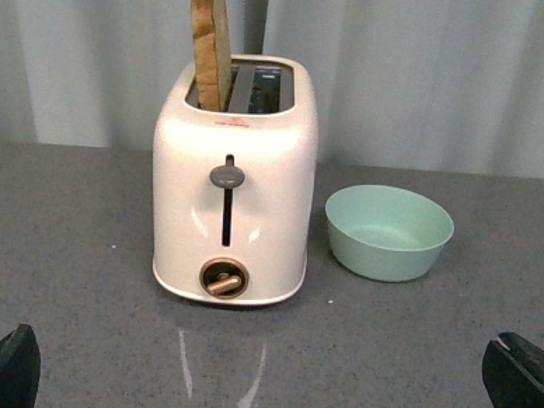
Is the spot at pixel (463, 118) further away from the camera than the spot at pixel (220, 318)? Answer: yes
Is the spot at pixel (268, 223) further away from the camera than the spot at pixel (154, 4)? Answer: no
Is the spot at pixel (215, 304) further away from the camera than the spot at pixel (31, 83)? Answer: no
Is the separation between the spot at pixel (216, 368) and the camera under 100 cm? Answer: yes
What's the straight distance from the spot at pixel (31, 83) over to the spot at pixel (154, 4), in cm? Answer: ~19.5 cm
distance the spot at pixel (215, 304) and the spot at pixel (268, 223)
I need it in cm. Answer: ~10.4 cm
